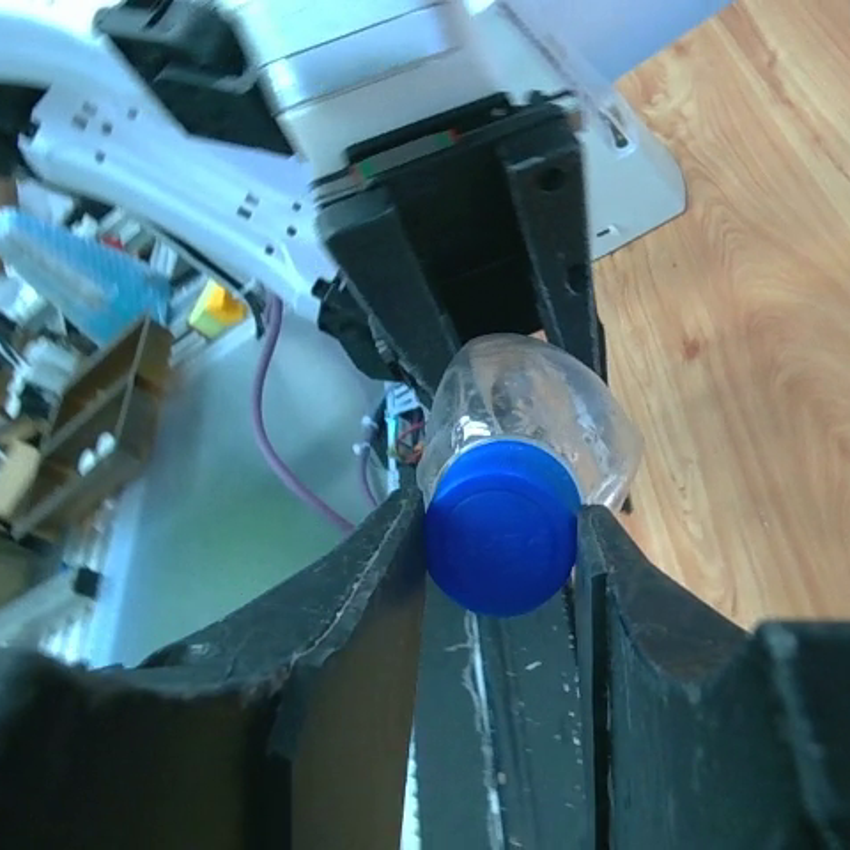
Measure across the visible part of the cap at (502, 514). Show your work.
True span: about 3.3 cm
Opposite edges: (493, 615), (510, 439)
Span in pixels = sqrt((510 - 493)^2 + (615 - 439)^2) = 177 px
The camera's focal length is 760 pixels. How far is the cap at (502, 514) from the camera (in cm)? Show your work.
Distance = focal length * true span / span in pixels = 760 * 3.3 / 177 = 14.2 cm
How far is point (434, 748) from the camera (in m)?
0.447
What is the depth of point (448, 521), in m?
0.137
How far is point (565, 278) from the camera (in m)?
0.225
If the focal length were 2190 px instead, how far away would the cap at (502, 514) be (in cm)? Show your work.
Distance = focal length * true span / span in pixels = 2190 * 3.3 / 177 = 40.8 cm
